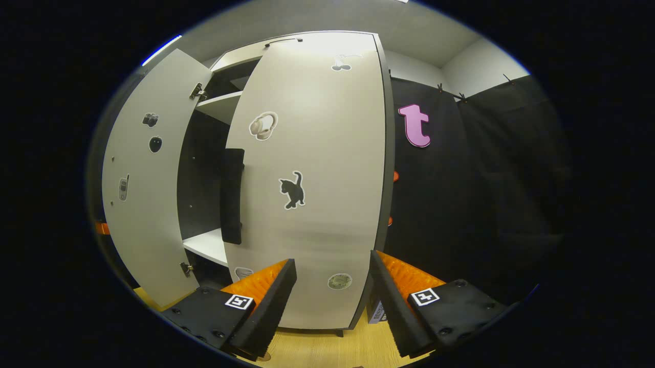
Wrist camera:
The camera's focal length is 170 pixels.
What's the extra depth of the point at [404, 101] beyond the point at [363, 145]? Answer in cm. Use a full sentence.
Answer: The depth gap between the point at [363, 145] and the farther point at [404, 101] is 46.0cm.
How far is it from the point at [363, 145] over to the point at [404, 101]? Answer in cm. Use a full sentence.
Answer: In the real scene, the point at [363, 145] and the point at [404, 101] are separated by 73.7cm, point to point.
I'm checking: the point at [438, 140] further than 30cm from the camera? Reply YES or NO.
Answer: YES
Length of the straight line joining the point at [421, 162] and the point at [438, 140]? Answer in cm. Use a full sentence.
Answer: The estimated distance from the point at [438, 140] to the point at [421, 162] is 18.9cm.
